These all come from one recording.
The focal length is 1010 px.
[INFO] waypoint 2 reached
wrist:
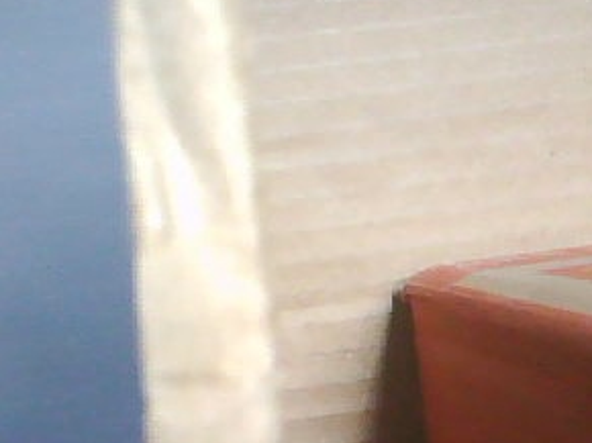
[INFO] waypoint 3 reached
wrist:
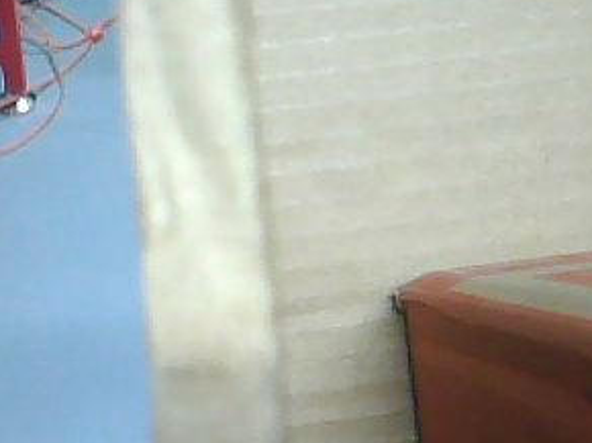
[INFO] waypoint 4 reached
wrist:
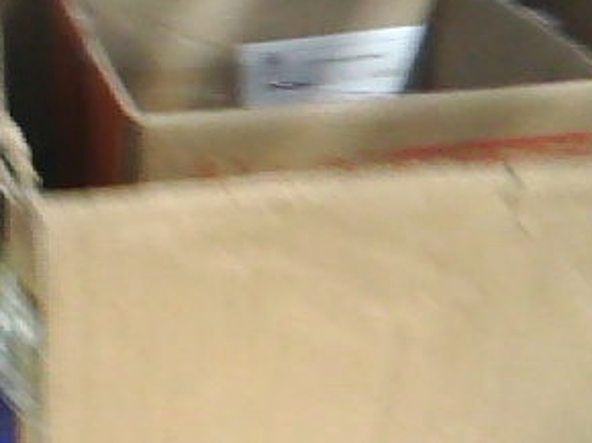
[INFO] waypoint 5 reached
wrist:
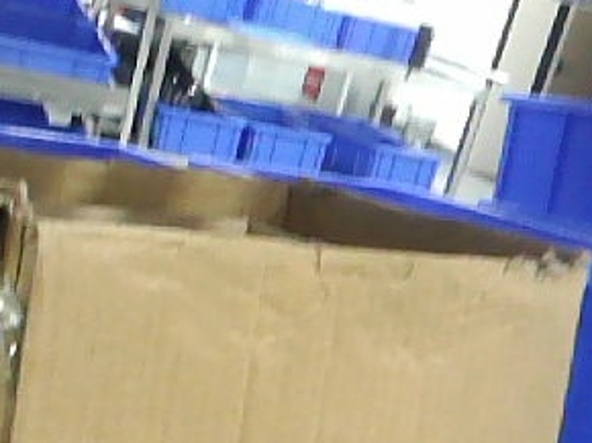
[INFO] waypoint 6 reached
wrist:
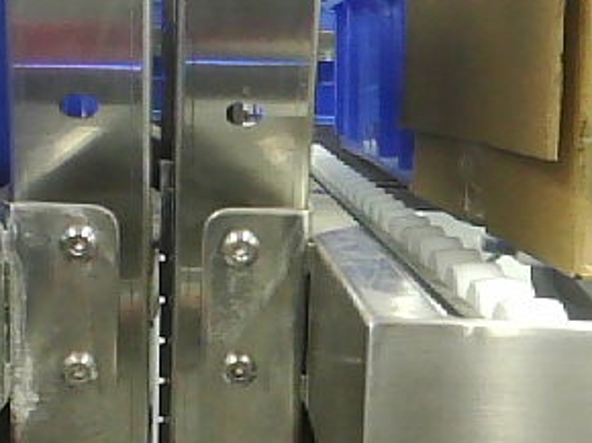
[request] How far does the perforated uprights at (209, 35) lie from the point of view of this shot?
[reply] 33.9 cm.
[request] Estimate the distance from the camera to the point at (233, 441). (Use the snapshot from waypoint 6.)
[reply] 37.2 cm.
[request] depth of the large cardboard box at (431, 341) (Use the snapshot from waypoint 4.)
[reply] 30.1 cm.
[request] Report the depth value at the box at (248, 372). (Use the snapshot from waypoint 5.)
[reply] 44.8 cm.
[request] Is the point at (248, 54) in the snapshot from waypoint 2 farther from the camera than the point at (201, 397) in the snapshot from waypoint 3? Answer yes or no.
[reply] Yes.
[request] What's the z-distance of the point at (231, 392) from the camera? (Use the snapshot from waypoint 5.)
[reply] 44.5 cm.
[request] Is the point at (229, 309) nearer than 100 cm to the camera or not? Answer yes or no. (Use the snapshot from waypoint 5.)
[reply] Yes.
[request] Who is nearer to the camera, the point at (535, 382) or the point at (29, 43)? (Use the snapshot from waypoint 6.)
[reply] The point at (535, 382).
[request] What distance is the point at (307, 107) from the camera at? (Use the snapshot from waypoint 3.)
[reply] 24.8 cm.
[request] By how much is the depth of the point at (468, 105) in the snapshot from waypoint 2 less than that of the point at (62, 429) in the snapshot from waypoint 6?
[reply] 11.1 cm.
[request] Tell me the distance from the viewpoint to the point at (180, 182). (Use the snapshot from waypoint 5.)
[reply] 78.3 cm.
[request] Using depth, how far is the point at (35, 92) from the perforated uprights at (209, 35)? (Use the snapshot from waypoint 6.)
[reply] 6.3 cm.
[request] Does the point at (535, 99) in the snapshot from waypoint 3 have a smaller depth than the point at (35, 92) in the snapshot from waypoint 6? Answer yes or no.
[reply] Yes.
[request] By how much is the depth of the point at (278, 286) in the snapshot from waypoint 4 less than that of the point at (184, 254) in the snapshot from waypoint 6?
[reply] 8.1 cm.
